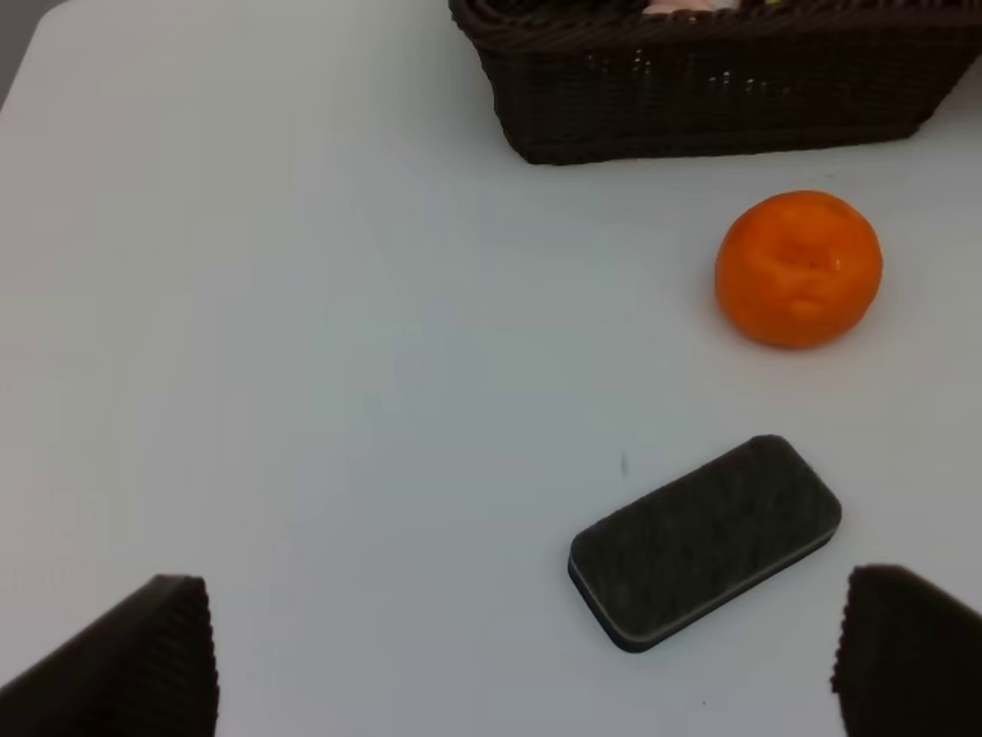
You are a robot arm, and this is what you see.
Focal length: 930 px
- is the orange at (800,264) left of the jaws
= No
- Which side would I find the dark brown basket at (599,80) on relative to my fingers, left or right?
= right
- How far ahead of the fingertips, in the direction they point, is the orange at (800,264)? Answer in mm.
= 305
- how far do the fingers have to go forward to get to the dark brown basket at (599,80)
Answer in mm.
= 382
